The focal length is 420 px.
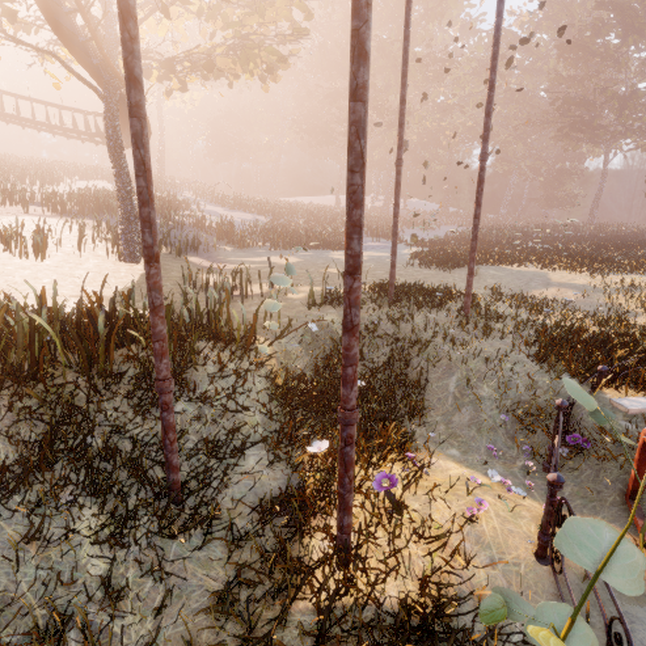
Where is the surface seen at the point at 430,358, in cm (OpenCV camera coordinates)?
(228, 77, 899)

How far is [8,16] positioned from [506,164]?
7798 centimetres

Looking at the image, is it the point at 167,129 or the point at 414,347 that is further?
the point at 167,129

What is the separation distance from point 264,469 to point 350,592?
7.82 feet

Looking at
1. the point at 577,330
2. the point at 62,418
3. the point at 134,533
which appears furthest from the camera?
the point at 577,330

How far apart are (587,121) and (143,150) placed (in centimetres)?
5663

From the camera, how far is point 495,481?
5.54m

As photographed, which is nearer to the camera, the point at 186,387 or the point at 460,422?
the point at 186,387

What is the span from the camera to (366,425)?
23.8ft

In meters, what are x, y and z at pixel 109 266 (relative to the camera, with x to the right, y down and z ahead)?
(-7.97, -2.08, 15.47)

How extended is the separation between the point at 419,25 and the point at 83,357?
66.4 m

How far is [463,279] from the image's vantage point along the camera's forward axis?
674 inches

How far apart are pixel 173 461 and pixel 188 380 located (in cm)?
191

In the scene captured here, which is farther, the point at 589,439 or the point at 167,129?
the point at 167,129

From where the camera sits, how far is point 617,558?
6.72 feet

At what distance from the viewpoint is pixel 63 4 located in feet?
40.5

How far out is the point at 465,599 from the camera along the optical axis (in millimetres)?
3978

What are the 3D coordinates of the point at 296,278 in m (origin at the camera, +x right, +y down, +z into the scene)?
(-1.04, -1.73, 16.49)

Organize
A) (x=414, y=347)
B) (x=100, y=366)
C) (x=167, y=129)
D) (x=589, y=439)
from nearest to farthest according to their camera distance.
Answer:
(x=100, y=366) → (x=589, y=439) → (x=414, y=347) → (x=167, y=129)

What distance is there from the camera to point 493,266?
20.0 meters

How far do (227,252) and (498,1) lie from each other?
53.6ft

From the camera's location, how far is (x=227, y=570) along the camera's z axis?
4428mm

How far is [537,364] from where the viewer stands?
814cm
